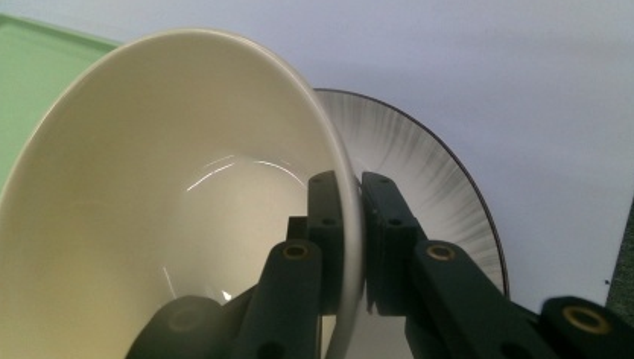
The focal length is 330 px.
pixel <427, 117> distance to camera (centimetres) ... 17.4
pixel <593, 37> depth (from camera) (centimetres) ... 16.2
camera range to the pale plate near <438, 172> (centimetres) ... 14.0
